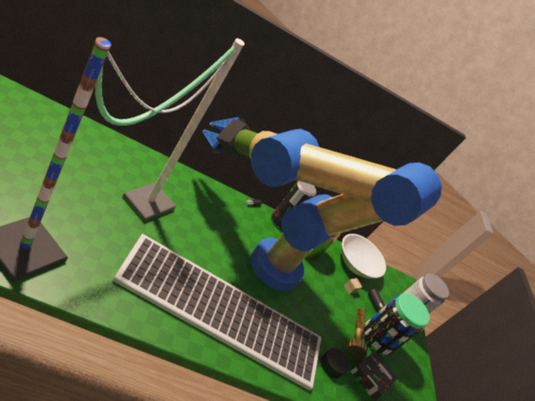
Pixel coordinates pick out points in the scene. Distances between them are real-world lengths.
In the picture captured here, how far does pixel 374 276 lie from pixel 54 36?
1.097 meters

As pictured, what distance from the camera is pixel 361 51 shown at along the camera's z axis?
13.490ft

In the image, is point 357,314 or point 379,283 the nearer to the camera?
point 357,314

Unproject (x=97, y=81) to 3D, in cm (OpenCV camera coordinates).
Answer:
(-23.0, -16.1, 73.2)

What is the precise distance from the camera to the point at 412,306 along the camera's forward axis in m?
1.181

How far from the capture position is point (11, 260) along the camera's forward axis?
0.904 metres

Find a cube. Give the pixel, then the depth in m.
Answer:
[353,286], 1.305 m

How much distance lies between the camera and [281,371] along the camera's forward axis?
104.0 cm

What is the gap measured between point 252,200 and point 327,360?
1.436 ft

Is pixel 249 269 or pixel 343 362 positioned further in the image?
pixel 249 269

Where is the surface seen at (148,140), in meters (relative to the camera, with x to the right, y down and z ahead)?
(-0.378, -0.190, 1.722)

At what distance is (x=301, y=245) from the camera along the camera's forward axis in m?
1.110

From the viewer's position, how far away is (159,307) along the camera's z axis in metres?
1.009

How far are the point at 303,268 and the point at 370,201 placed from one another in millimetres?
297

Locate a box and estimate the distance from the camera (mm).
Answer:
(374, 375), 1132 mm

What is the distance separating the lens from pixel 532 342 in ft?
4.278

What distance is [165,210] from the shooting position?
3.826 feet

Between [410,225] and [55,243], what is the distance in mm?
2640

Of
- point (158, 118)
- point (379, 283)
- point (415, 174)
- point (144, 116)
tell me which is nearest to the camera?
point (144, 116)
